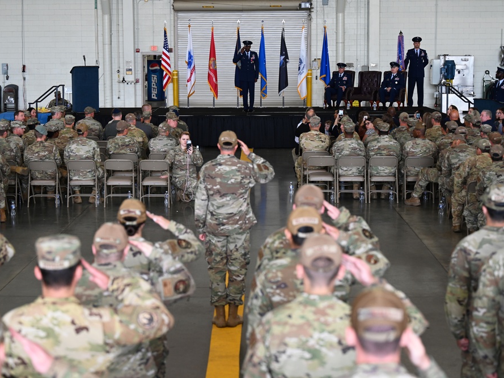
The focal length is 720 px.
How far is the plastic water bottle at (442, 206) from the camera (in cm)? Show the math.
Opposite edges: (442, 195), (441, 215)
Real size ≈ 32.5 cm
Size in pixels = √((442 − 441)² + (215 − 195)²) = 20 px
Distance from the camera = focal length × real size ÷ size in pixels = 720 × 32.5 ÷ 20 = 1170.0 cm
